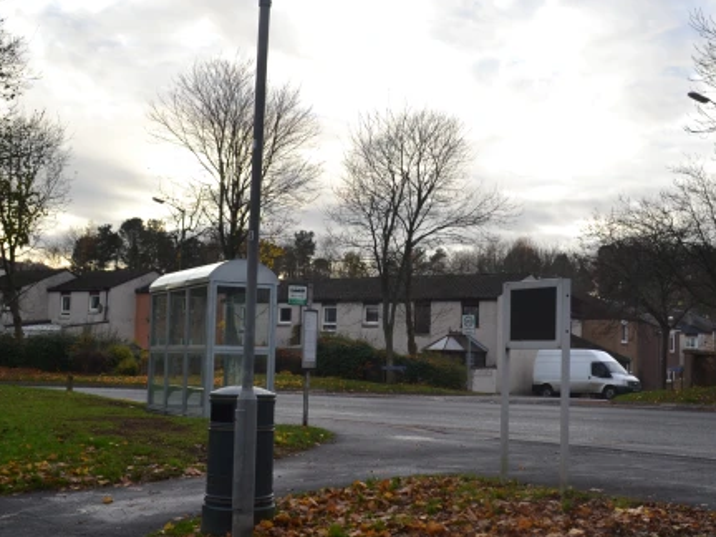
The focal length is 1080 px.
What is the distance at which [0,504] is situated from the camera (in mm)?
12163

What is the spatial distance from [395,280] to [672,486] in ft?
155

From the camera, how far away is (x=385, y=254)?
2137 inches

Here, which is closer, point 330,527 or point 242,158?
point 330,527

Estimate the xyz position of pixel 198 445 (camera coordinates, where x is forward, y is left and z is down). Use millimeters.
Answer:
(16448, 2377, 2635)

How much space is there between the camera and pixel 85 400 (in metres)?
24.4

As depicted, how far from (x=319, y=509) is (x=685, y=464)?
19.9 feet

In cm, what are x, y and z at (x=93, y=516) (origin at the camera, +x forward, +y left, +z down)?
(1125, 267, 251)

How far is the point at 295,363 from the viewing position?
52.7 metres

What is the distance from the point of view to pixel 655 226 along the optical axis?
47174 millimetres

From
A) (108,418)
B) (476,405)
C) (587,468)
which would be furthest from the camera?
(476,405)

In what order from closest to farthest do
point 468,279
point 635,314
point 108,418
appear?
1. point 108,418
2. point 635,314
3. point 468,279

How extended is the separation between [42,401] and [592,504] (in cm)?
1501

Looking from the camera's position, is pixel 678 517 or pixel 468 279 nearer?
pixel 678 517

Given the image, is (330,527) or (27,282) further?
(27,282)

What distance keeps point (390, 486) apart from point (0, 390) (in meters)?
16.6

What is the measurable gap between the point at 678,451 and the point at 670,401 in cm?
1544

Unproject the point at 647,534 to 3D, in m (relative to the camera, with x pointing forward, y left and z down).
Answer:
(9.00, -2.43, 2.24)

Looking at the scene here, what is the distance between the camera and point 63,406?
21614 millimetres

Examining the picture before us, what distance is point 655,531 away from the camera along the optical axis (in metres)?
9.14

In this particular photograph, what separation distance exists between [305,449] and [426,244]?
37.8m

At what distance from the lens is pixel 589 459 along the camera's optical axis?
49.2ft

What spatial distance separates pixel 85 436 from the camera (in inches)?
651
